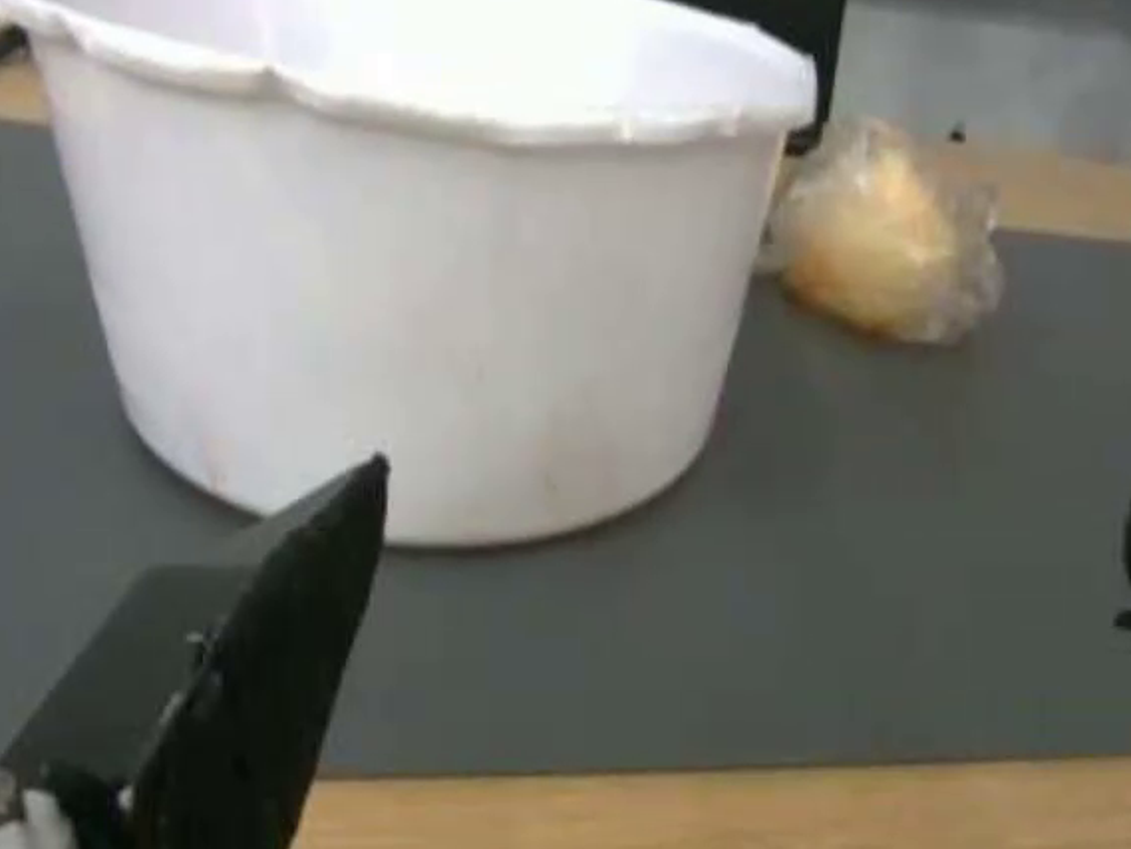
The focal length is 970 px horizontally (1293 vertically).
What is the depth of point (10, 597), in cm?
21.4
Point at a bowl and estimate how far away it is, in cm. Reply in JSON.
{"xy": [422, 299], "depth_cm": 21.5}
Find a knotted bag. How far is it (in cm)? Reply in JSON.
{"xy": [887, 237], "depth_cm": 39.6}
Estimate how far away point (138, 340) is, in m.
0.239
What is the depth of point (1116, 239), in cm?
60.9
